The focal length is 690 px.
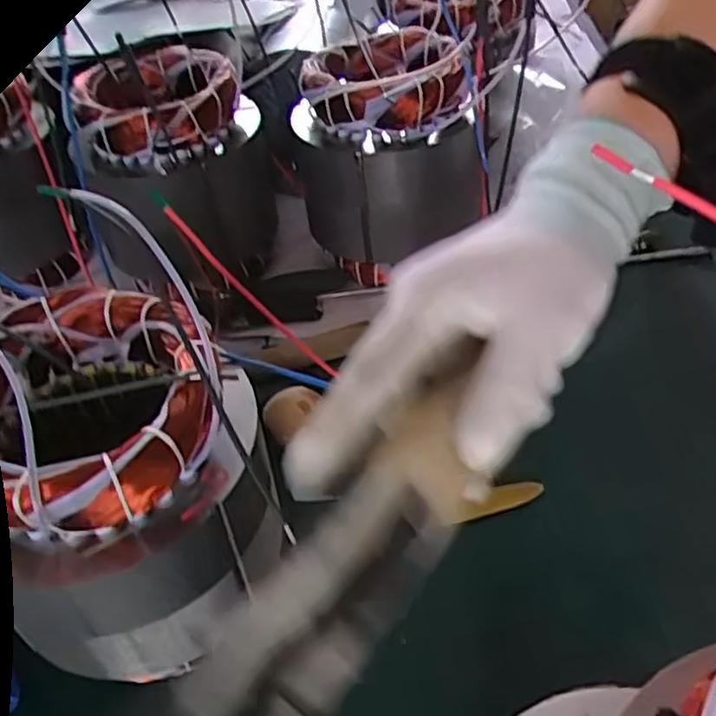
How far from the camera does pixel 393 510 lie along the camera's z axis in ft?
0.691

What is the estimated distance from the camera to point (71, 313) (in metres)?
0.348

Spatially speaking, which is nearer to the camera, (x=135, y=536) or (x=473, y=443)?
(x=473, y=443)

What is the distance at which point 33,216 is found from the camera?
0.589 m

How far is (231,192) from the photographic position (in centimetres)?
57.8

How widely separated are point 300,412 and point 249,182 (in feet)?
0.744

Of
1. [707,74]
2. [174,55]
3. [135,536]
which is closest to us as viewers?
[707,74]

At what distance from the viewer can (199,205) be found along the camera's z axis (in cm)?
56.1

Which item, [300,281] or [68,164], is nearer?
[68,164]

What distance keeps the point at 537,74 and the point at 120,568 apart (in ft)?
1.517

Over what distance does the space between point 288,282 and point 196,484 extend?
317mm

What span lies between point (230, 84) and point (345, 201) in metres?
0.125

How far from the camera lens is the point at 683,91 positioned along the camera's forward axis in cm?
27.6

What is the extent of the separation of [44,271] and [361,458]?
20.42 inches

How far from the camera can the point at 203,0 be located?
2.791 feet

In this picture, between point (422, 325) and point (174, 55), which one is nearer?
point (422, 325)

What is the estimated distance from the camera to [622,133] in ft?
0.902

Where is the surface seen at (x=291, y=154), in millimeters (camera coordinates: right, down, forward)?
(-60, -183, 621)

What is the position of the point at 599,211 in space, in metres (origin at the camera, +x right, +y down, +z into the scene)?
(0.095, -0.058, 0.270)

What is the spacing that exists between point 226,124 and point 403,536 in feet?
1.455

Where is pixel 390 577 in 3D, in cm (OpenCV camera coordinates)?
(1.0, 6.4, 20.2)

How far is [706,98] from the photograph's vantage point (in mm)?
278

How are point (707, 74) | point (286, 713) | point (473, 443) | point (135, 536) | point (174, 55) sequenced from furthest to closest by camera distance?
point (174, 55) → point (135, 536) → point (707, 74) → point (473, 443) → point (286, 713)
